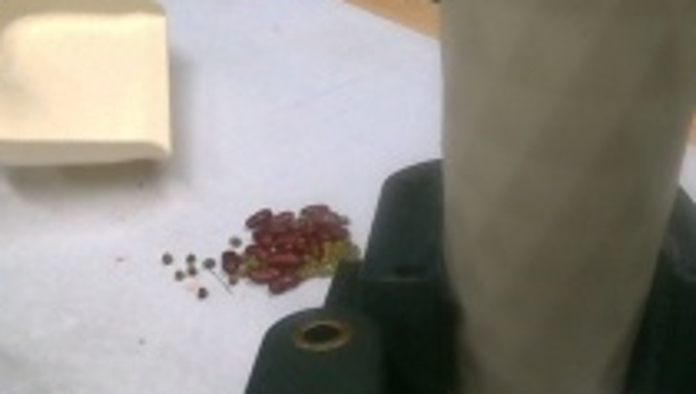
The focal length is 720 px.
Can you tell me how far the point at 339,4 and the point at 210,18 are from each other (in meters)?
0.109

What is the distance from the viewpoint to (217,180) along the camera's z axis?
1.404ft

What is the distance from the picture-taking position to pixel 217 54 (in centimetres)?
56.0

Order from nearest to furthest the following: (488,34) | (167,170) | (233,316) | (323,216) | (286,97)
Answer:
1. (488,34)
2. (233,316)
3. (323,216)
4. (167,170)
5. (286,97)

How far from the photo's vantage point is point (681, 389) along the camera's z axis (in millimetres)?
74

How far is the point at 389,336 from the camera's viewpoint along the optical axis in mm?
78

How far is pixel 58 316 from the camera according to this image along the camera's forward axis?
0.345 meters

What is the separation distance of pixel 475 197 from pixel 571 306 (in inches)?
0.60

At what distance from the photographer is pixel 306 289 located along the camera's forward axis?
35.1 centimetres

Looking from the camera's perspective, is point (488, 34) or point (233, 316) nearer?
point (488, 34)

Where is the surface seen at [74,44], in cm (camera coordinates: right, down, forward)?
(-17.3, -9.9, 50.1)

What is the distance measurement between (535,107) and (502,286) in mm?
21

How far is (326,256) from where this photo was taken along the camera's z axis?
367 millimetres

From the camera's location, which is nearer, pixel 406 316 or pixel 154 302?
pixel 406 316

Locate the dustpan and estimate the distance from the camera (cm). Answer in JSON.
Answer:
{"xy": [74, 77], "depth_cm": 47.1}

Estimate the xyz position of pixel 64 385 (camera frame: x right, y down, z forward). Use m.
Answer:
(-0.112, 0.076, 0.312)

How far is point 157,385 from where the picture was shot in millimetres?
309

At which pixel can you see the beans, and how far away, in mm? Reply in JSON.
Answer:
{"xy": [283, 246], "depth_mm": 373}

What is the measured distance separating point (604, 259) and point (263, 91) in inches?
18.05
